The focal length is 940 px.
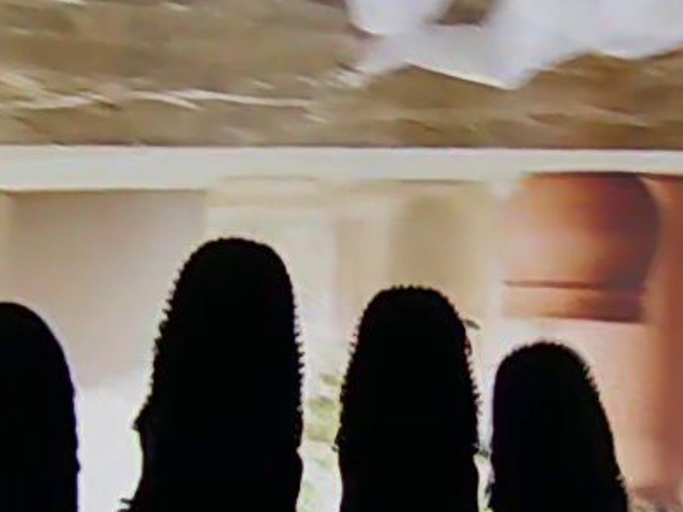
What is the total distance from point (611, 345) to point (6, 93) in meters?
0.297

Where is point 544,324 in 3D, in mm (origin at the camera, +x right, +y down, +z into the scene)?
(103, 35, 472)

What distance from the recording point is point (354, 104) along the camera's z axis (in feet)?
1.236

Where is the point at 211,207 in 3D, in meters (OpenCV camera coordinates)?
(-0.074, -0.026, 0.560)

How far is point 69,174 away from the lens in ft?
1.827

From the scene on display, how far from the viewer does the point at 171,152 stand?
1.583 ft

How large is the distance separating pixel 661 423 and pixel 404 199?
17.8cm

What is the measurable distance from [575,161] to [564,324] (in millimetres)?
80

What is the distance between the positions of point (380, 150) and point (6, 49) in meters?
0.183

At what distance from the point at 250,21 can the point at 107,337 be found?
1.031ft

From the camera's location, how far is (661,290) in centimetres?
45.4

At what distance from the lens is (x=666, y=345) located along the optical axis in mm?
451

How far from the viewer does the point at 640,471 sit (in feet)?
1.459

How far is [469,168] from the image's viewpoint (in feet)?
1.546

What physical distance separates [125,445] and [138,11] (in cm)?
31.9

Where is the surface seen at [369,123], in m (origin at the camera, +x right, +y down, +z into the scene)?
(0.013, -0.054, 0.402)

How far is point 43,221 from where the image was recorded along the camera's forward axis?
1.980ft

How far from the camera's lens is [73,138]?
0.477m
